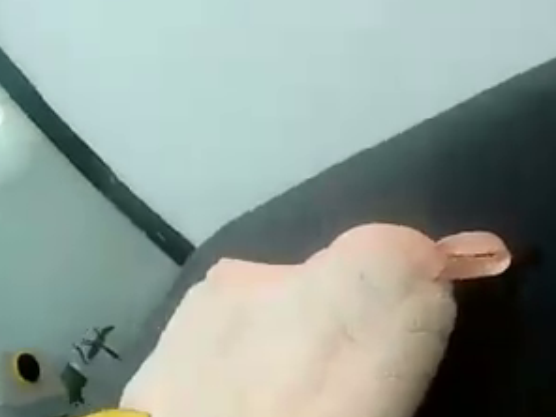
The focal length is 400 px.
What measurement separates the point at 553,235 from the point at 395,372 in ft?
0.363

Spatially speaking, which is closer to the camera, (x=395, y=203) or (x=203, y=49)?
(x=395, y=203)

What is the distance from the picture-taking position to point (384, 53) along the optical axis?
39.1 cm

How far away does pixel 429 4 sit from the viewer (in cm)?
32.4

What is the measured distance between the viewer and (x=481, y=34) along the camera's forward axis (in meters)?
0.315

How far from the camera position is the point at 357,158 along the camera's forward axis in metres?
0.470

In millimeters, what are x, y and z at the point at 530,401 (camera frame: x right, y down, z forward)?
(87, 65, 105)

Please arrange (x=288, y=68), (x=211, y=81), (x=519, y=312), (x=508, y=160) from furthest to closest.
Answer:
(x=211, y=81), (x=288, y=68), (x=508, y=160), (x=519, y=312)

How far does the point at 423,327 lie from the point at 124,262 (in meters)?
0.933

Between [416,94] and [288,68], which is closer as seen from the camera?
[416,94]

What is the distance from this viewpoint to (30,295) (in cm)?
77.9

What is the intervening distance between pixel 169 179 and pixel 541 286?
756mm

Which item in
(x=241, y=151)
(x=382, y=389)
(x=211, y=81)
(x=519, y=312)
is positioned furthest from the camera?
(x=241, y=151)

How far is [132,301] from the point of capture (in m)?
0.919

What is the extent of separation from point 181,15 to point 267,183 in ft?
0.995

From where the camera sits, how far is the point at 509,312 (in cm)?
14.0

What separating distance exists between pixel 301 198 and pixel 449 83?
0.233m

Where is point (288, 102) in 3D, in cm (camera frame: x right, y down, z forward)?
(1.1, -14.0, 51.2)

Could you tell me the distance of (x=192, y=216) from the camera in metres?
0.875

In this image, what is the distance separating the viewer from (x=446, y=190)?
10.07 inches

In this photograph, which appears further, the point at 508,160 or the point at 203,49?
the point at 203,49

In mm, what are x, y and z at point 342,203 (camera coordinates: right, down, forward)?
(63, -5, 387)

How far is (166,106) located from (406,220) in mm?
507
